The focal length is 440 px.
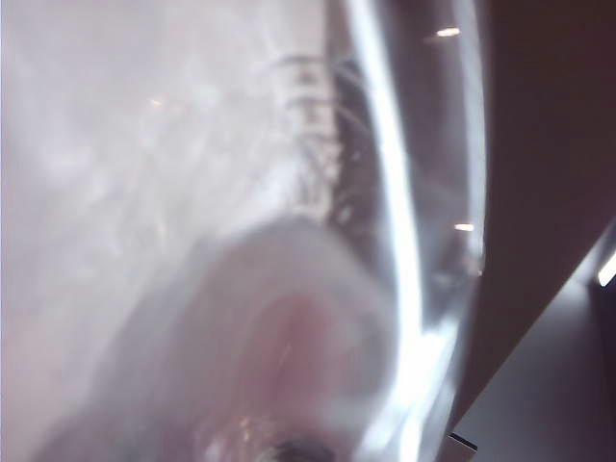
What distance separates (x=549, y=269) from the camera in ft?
1.666

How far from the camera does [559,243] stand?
19.30 inches

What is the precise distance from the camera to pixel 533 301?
53.2 cm

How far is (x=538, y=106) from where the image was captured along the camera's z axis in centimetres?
44.7

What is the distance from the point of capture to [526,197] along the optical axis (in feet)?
1.600

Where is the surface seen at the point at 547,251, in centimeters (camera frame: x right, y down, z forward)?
(26.6, 2.5, 50.1)

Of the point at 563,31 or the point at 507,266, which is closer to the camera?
the point at 563,31

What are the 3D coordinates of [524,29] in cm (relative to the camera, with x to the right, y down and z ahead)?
(20.5, -19.5, 42.7)

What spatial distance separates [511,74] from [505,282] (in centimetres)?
24.3

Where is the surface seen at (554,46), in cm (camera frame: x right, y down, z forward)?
(23.1, -17.5, 42.0)

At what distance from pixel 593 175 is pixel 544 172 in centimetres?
4.5

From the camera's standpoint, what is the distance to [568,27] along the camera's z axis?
40.9 cm

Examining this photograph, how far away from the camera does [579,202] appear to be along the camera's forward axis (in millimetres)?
463

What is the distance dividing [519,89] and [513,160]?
0.074 meters

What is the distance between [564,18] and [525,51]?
42 mm

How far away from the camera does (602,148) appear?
434mm

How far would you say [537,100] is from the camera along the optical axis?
17.52 inches

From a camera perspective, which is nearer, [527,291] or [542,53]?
[542,53]

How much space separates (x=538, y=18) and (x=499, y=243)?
0.789 feet

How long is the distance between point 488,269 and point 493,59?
24.3 cm
